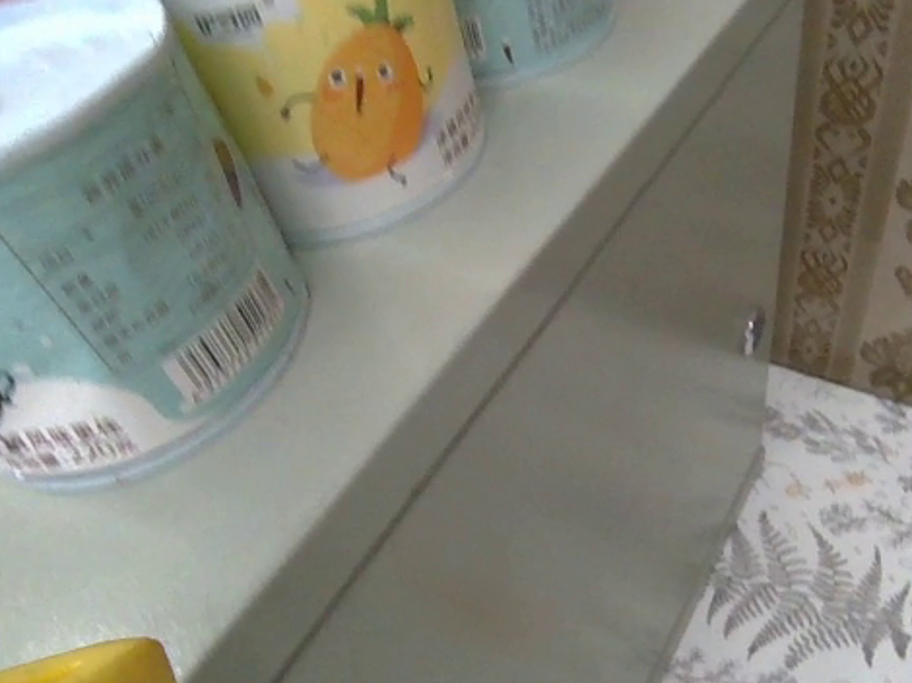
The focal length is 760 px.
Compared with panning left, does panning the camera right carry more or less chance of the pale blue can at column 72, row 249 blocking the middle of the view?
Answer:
less
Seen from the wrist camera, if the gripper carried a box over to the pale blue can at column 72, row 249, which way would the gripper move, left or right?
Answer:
left
